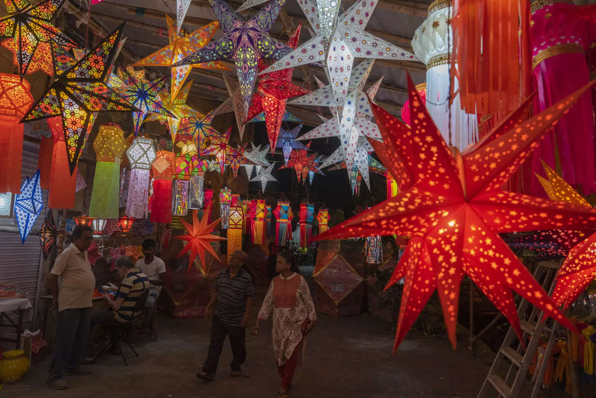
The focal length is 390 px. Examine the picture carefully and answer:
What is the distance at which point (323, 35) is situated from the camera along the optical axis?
7.06 ft

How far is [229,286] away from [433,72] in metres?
3.37

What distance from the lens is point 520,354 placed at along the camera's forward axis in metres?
3.14

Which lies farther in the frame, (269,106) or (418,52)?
(269,106)

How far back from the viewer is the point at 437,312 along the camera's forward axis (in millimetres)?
7582

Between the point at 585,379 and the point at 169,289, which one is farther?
the point at 169,289

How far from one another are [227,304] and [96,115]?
2.53m

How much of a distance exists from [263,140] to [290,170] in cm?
273

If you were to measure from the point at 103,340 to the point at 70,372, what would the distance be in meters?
0.83

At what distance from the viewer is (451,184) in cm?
124

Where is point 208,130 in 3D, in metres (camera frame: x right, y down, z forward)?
(-1.41, -1.08, 6.17)

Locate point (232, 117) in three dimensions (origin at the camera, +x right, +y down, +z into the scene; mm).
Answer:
(-2079, -2578, 12406)

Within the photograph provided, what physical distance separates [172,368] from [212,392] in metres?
1.02

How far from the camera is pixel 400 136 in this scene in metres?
1.26

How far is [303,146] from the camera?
8836mm

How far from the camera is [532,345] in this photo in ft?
9.47

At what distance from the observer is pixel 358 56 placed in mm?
2895

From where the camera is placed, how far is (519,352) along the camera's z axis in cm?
353

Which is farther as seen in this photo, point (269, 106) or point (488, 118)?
point (269, 106)

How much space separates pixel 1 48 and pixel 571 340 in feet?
22.2

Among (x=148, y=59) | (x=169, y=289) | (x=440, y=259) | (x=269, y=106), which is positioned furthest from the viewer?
(x=169, y=289)

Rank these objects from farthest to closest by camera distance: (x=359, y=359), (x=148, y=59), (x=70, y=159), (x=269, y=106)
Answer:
(x=359, y=359) > (x=269, y=106) > (x=148, y=59) > (x=70, y=159)

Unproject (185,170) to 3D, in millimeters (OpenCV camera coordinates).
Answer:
(-1870, -476, 6523)
